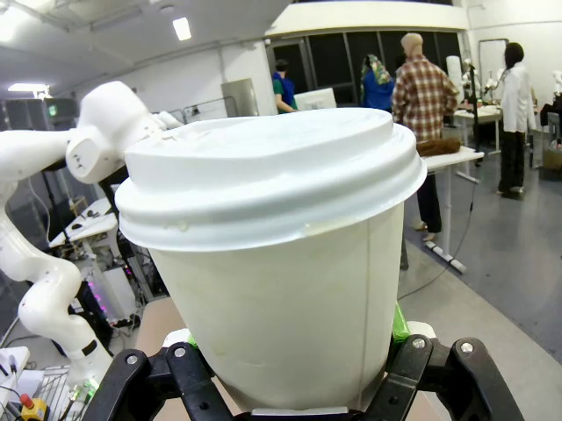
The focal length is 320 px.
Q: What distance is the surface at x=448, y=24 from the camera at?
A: Looks like 229.3 inches.
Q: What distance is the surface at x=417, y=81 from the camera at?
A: Looks like 83.1 inches.
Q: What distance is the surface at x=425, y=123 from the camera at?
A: Looks like 86.9 inches.
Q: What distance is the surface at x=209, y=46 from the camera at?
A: Looks like 217.8 inches.
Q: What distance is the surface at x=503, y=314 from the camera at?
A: Looks like 61.8 inches.
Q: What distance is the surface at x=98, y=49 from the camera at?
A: Looks like 132.1 inches.
